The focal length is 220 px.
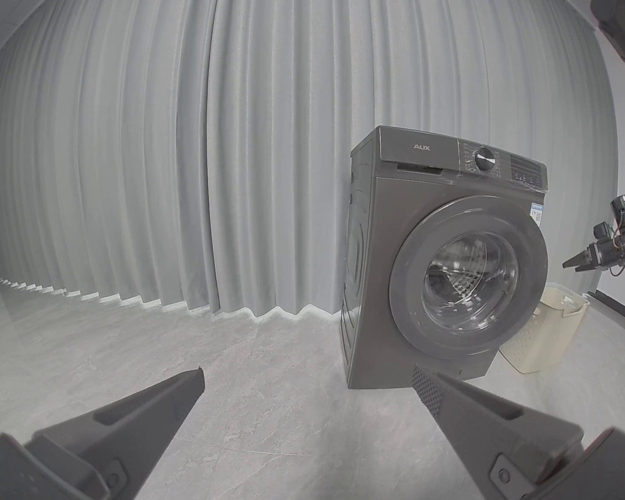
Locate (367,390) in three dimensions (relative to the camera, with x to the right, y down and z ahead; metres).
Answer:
(0.208, 0.516, 0.717)

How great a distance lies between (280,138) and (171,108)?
571 mm

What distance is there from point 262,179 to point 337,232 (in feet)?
1.420

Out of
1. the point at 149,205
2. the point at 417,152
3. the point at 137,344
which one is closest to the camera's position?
the point at 417,152

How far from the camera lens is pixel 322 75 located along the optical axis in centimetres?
87.7

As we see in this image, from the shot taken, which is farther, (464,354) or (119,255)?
(119,255)

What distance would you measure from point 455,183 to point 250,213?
2.727 ft

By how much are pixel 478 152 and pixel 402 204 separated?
0.256 m

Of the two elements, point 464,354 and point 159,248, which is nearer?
point 464,354

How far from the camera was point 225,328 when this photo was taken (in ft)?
3.450

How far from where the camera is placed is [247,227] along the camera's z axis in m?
1.045

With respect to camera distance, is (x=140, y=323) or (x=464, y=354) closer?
(x=464, y=354)

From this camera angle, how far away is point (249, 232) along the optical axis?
1.042 meters

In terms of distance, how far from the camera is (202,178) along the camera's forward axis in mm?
943

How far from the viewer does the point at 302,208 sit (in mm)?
1060

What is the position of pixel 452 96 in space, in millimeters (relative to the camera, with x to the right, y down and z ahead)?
(696, -765, 866)

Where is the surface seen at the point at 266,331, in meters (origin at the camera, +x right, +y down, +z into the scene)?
(-0.230, 0.409, 1.052)

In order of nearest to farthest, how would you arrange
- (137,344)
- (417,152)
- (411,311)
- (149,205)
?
(417,152) < (411,311) < (137,344) < (149,205)

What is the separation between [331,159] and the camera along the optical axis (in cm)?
98.1

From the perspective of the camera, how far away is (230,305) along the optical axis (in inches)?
45.54

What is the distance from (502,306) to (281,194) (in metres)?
1.009

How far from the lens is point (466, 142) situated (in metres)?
0.479

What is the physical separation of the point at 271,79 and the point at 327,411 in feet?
4.541
